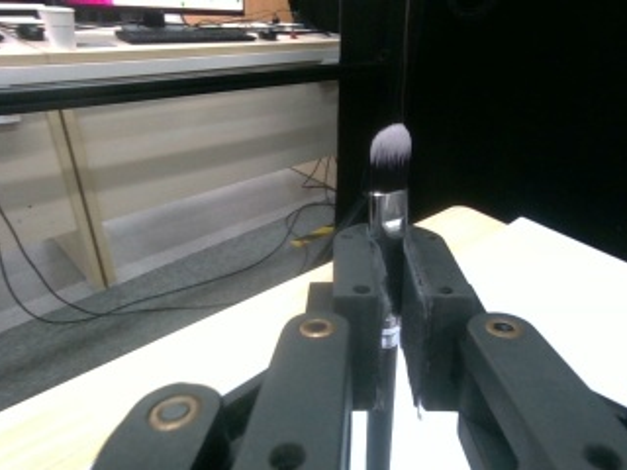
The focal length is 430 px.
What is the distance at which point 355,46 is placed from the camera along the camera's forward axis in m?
1.270

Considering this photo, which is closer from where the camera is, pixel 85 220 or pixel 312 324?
pixel 312 324

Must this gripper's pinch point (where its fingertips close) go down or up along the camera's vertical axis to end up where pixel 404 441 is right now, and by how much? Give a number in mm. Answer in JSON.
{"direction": "down", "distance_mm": 141}

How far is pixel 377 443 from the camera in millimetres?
106

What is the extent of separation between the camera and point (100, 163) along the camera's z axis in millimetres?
1304

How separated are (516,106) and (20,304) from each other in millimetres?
1647

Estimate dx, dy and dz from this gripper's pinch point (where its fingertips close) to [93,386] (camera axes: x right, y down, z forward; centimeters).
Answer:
(-19.9, 11.8, 24.8)

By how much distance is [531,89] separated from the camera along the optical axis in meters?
1.167

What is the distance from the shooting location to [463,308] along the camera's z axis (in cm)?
7.5

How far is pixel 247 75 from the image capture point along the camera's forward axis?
1.045 meters

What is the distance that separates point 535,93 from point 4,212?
58.44 inches

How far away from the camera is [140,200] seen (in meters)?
1.444

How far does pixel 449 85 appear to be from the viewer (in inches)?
54.87

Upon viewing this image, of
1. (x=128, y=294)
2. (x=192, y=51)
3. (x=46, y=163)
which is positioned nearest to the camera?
(x=46, y=163)

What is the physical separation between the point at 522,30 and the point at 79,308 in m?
1.588

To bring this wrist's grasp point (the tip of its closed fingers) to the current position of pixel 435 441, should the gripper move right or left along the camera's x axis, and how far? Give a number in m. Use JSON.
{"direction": "right", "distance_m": 0.069}

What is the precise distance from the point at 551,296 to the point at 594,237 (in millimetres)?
881

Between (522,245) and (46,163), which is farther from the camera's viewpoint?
(46,163)

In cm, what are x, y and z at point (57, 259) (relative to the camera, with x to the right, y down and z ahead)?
(-91.0, 8.8, 157.5)

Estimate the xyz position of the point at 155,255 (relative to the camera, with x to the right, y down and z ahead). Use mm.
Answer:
(-594, 78, 1653)

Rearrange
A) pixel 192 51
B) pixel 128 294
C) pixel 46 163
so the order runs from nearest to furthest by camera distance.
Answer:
pixel 46 163 → pixel 192 51 → pixel 128 294

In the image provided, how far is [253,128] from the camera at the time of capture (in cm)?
165.0

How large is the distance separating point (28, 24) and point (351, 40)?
93.8 cm

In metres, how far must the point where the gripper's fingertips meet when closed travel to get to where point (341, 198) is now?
1.431

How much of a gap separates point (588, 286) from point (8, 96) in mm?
933

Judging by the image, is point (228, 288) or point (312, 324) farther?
point (228, 288)

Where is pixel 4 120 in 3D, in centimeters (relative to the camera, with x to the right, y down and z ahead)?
(-75.5, -28.2, 109.0)
